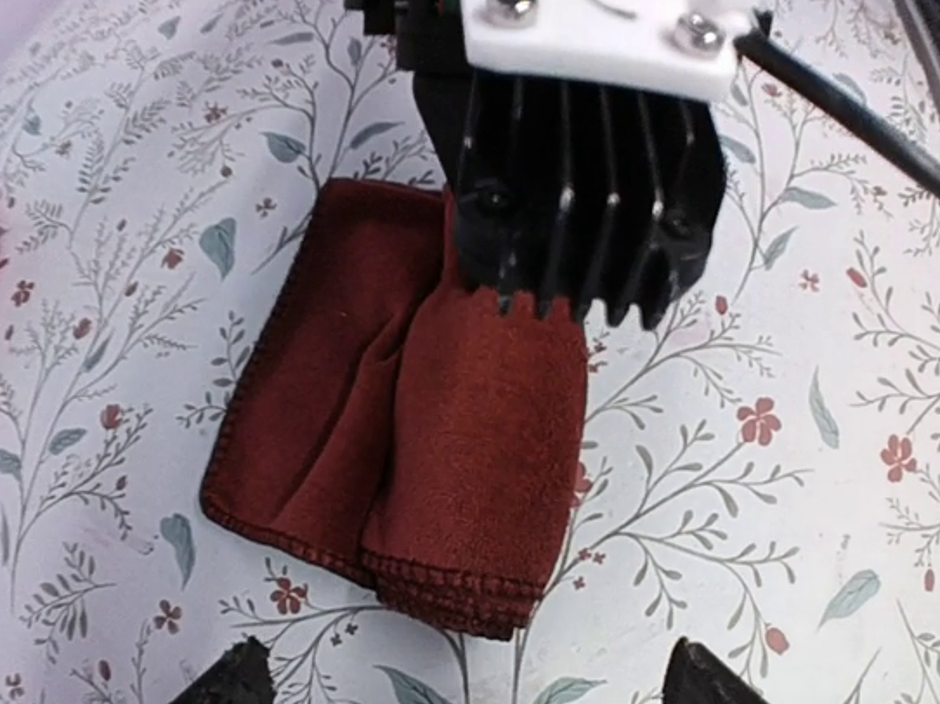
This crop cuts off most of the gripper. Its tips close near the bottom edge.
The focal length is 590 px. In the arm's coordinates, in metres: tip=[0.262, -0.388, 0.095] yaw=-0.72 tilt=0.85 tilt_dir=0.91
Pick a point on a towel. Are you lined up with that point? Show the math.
Towel: pixel (396, 448)
Spot straight below the gripper: (489, 649)
Gap right in the picture ≈ -0.026 m
Gap up in the picture ≈ 0.060 m
Picture right, in the arm's axes = (cos(yaw), sin(yaw)) = (cos(-0.72), sin(-0.72)) = (0.752, -0.659)
Picture up, in the arm's axes = (-sin(yaw), cos(yaw)) = (0.659, 0.752)
Move = gap right × picture right + gap up × picture up = -0.026 × (0.752, -0.659) + 0.060 × (0.659, 0.752) = (0.020, 0.062) m
New position = tip + move = (0.262, -0.388) + (0.020, 0.062) = (0.282, -0.326) m
Distance to move = √(0.020² + 0.062²) = 0.065 m
Lined up (within 0.02 m)? 0.065 ≥ 0.02, so no
